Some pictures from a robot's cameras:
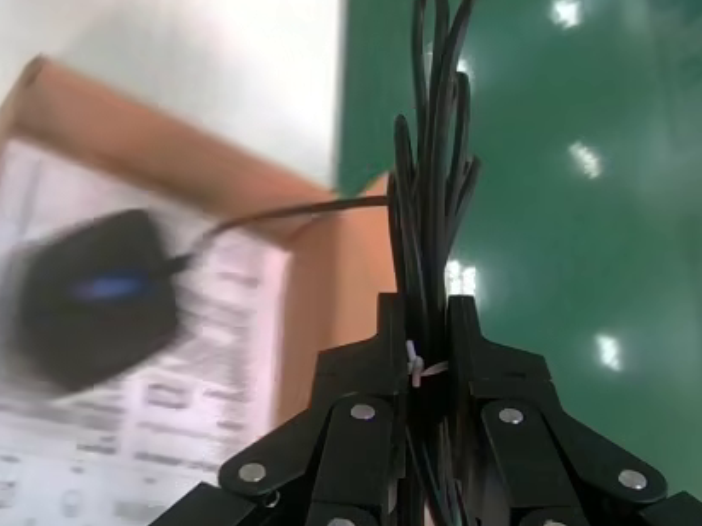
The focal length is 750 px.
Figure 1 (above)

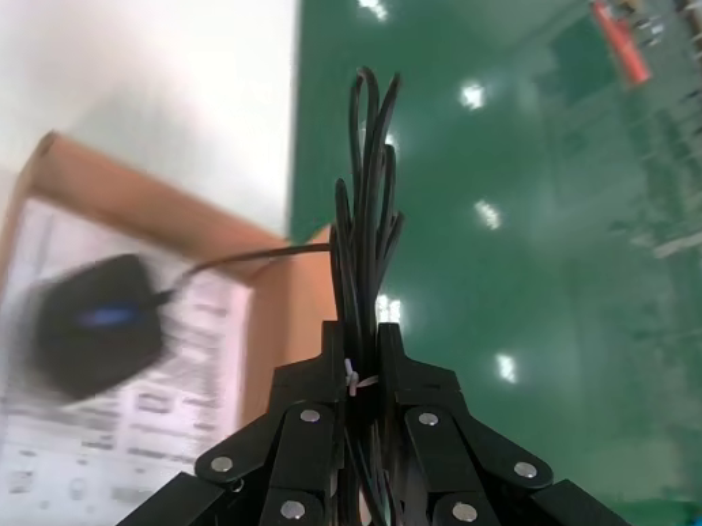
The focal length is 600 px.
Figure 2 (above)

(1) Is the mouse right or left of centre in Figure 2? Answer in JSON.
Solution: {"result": "left"}
